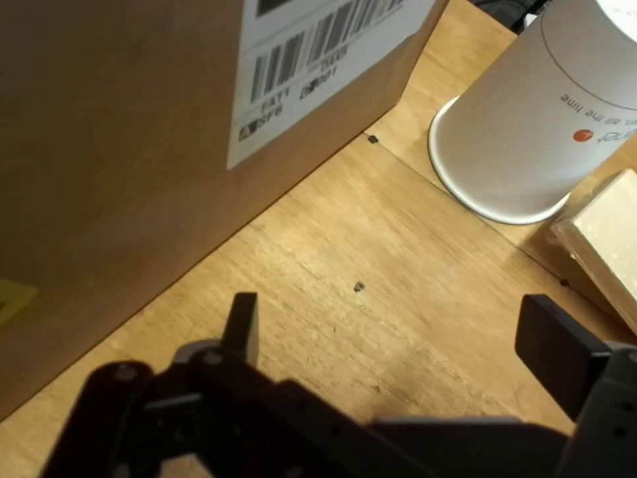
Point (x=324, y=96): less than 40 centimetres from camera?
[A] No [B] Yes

[B] Yes

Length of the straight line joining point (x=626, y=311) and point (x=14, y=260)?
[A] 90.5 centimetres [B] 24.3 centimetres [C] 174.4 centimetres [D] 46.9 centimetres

[B] 24.3 centimetres

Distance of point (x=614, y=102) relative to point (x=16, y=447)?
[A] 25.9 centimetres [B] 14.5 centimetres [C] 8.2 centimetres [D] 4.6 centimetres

[A] 25.9 centimetres

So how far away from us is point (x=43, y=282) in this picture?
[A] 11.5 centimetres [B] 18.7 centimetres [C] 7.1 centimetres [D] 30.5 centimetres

[A] 11.5 centimetres

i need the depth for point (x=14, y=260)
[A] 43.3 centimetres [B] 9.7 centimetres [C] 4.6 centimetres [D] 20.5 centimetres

[B] 9.7 centimetres

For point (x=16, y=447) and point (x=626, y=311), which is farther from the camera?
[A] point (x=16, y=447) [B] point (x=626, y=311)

[B] point (x=626, y=311)

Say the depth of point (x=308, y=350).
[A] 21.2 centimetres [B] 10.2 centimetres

[A] 21.2 centimetres

